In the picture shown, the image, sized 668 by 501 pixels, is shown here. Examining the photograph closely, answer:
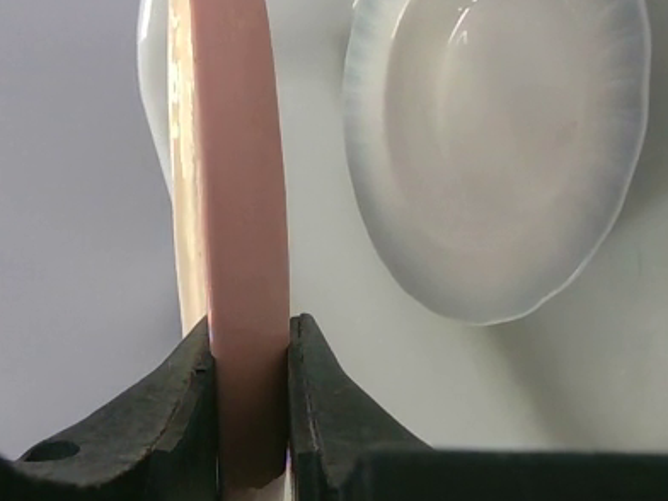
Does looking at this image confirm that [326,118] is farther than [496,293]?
Yes

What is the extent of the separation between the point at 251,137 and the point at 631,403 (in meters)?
0.208

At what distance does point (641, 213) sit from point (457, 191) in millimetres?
84

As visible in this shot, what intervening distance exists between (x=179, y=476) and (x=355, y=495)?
4.4 centimetres

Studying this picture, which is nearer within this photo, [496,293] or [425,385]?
[496,293]

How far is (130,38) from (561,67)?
11.99 inches

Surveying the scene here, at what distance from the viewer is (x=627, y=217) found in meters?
0.253

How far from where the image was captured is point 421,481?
33 millimetres

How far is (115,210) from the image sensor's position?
58.0 cm

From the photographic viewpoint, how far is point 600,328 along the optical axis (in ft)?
0.881

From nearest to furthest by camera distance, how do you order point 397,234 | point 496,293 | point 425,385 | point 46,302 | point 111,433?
point 111,433 → point 496,293 → point 397,234 → point 425,385 → point 46,302

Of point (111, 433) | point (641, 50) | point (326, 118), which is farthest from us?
point (326, 118)

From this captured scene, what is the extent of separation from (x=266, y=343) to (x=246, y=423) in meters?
0.014

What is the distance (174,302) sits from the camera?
726 mm

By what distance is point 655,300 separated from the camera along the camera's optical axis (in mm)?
246

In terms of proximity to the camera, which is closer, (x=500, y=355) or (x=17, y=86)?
(x=500, y=355)

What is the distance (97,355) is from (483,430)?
0.530 meters

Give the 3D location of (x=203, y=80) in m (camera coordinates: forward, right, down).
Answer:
(0.110, -0.022, -0.028)

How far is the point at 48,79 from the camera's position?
451mm

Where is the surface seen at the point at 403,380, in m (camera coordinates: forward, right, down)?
(0.405, 0.041, 0.078)

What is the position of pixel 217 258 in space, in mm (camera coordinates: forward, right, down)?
(110, -19, 1)

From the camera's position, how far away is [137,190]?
57.1cm

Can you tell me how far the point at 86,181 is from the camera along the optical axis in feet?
1.771
